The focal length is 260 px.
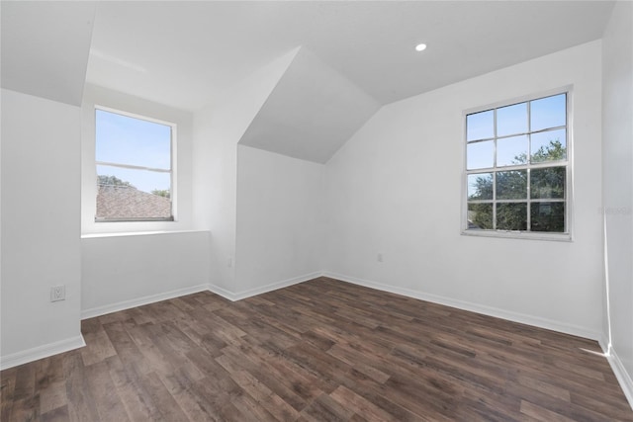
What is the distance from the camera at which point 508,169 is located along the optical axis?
2820 millimetres

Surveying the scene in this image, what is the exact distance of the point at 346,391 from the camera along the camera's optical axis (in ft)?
5.26

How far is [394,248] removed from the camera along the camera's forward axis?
3.61 meters

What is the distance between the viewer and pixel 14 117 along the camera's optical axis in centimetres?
185

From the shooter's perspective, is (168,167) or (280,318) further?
(168,167)

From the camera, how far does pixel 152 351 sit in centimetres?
205

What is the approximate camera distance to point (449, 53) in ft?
8.42

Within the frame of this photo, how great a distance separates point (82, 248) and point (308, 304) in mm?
2490

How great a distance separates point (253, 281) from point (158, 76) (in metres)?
2.74

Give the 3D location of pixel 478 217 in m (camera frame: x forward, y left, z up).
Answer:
(3.01, -1.90, -0.08)

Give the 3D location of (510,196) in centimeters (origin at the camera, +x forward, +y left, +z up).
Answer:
(282, -214, 16)

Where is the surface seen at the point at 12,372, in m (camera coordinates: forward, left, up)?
(1.78, 2.11, -1.12)

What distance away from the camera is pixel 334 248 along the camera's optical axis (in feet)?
14.4

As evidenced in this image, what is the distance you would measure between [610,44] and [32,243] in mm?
4734

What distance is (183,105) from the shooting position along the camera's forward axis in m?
3.81

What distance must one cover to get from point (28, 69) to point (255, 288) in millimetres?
2876

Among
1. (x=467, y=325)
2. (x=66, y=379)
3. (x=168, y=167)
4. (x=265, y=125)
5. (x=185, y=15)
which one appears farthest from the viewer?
(x=168, y=167)

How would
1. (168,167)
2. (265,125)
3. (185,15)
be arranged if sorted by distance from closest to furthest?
1. (185,15)
2. (265,125)
3. (168,167)

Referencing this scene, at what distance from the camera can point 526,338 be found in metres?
2.31

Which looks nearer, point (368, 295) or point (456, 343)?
point (456, 343)

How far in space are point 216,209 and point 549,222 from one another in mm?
3896

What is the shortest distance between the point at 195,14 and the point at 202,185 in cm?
229
